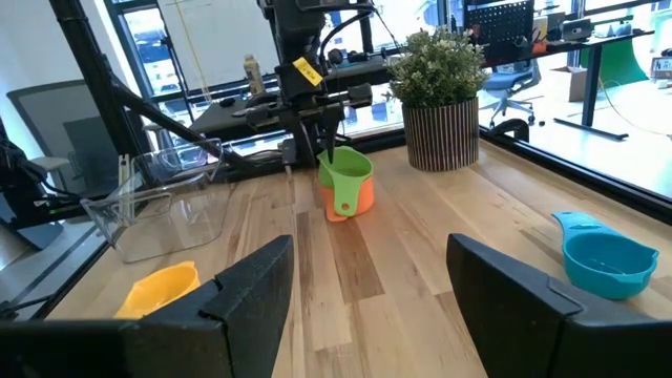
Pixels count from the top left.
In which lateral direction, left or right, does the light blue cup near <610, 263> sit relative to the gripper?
right

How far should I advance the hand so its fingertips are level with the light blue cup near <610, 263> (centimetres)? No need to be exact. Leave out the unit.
17

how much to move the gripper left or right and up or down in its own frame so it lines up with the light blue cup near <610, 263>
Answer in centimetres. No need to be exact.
24 to the right; 12 down

